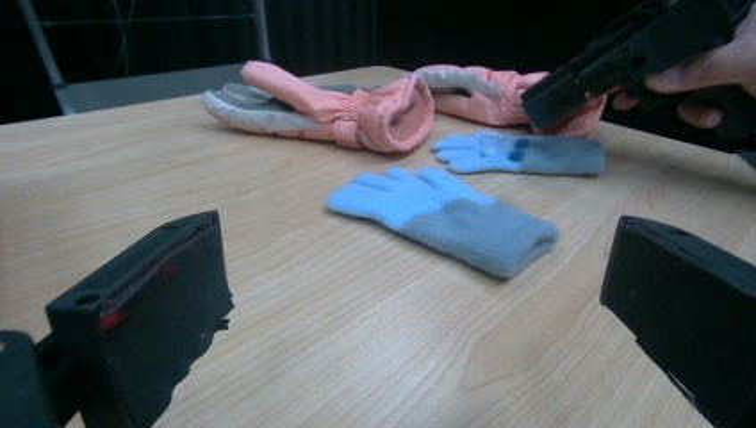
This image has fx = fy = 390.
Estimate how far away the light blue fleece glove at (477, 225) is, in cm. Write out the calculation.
Real size ≈ 13.1 cm
Edges: (357, 178), (544, 252)
Size in the image = √((544 - 357)² + (252 - 178)²) = 201 px
Distance = focal length × real size / size in the image = 390 × 13.1 / 201 = 25.4 cm
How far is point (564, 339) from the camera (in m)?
0.166
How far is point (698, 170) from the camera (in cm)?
31.6
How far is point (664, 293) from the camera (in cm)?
7.2
